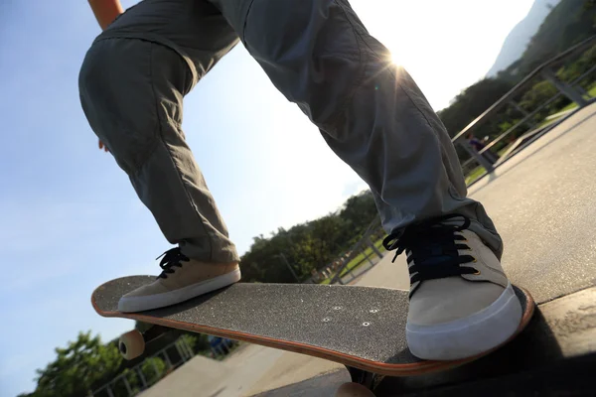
Question: Which one is closer to the lens, the skateboard or the beige sneaker at (454, 292), in this image?
Answer: the beige sneaker

Question: Which lies at the greater depth: the spot at (381, 110) or the spot at (171, 190)?
Answer: the spot at (171, 190)

Question: Is the spot at (332, 25) in excess of 26cm from the lens? Yes or no?
Answer: yes

Question: What is the depth value of the spot at (501, 294) in cm?
Answer: 48.1cm

